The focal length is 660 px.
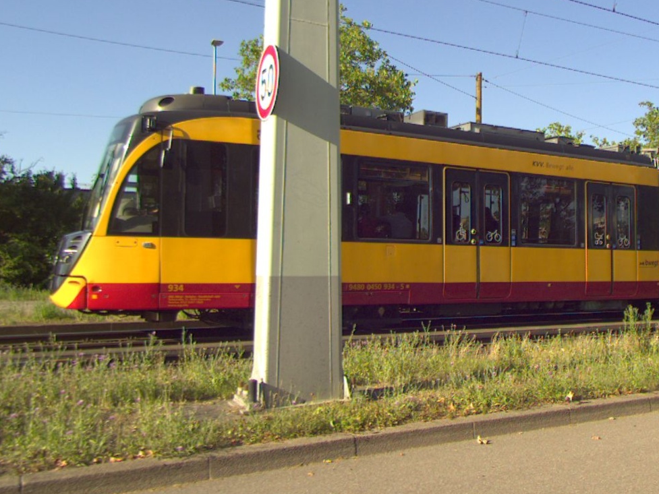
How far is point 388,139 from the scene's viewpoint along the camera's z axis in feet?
37.6

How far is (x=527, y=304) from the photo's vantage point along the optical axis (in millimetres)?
15641

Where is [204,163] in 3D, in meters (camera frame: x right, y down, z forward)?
(-1.83, -1.21, 10.30)

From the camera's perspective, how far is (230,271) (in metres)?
10.4

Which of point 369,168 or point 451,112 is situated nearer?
point 369,168

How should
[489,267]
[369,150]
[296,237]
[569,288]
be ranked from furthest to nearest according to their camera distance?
1. [569,288]
2. [489,267]
3. [369,150]
4. [296,237]

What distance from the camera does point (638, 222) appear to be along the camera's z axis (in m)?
14.1

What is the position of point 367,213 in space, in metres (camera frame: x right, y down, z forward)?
(0.67, -0.54, 11.30)

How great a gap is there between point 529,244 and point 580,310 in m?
4.11

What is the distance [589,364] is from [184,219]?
6.34 m

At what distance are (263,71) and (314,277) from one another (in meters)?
1.63

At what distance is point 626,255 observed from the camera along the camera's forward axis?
13800mm

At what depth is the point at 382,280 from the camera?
11383 millimetres

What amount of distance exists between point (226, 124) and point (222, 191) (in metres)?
1.00

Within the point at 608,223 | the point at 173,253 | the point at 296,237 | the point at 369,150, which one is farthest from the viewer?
the point at 608,223

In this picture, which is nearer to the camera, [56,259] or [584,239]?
[584,239]

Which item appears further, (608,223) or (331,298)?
(608,223)

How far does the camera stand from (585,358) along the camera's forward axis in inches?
249

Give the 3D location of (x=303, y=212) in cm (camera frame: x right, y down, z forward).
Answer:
(-20, -27, 553)

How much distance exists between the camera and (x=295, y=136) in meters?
5.48

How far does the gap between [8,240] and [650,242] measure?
29481 millimetres

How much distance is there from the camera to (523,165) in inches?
499

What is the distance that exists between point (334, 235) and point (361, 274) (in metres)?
5.52
